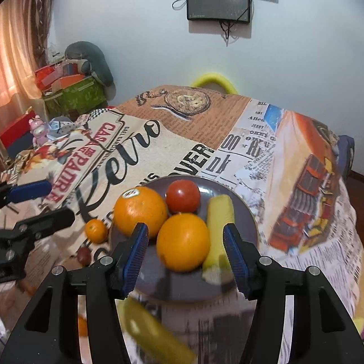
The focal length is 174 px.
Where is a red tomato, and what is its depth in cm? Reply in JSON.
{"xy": [182, 196], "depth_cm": 22.4}
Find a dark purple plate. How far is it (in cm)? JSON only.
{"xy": [180, 288], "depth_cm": 17.5}
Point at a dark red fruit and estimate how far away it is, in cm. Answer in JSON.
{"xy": [83, 255], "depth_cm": 19.2}
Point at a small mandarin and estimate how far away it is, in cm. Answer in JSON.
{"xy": [96, 230], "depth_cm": 20.7}
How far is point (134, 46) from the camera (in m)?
0.99
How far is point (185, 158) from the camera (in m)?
0.33
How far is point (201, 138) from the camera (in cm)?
37.3
